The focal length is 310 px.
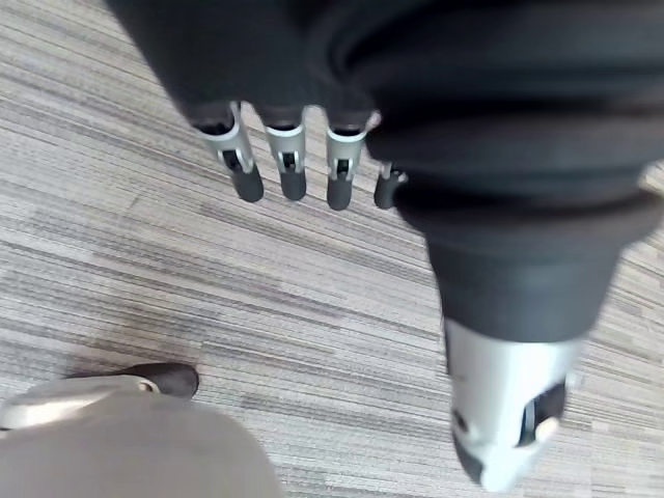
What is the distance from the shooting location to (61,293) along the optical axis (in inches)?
17.69

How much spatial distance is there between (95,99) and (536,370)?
67.6 centimetres

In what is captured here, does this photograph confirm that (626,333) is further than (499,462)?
Yes

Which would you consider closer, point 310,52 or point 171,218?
point 310,52

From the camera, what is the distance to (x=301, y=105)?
77mm

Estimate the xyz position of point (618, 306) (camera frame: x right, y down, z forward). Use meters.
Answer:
(0.678, 0.116, 0.763)

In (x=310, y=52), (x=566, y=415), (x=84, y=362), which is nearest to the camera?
(x=310, y=52)

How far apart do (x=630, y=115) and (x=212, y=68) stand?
0.074m

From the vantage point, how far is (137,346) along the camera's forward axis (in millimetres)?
460

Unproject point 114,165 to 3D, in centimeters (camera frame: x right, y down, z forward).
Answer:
(-35.4, -14.6, 49.1)

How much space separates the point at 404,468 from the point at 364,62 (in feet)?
2.104

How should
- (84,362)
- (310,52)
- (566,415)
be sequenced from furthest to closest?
1. (566,415)
2. (84,362)
3. (310,52)

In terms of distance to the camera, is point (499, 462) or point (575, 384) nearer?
point (499, 462)

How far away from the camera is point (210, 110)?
88 mm

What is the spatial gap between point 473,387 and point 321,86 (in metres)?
0.073

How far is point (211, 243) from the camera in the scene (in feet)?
1.665

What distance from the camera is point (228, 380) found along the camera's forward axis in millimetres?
486

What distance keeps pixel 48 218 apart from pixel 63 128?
14.5 cm

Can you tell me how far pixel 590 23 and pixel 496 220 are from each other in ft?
0.083

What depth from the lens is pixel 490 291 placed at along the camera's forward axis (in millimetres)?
57

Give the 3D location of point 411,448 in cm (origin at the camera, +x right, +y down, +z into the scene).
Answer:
(12.5, 33.5, 55.5)

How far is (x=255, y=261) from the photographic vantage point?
52.4cm

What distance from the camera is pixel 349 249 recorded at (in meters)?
0.576
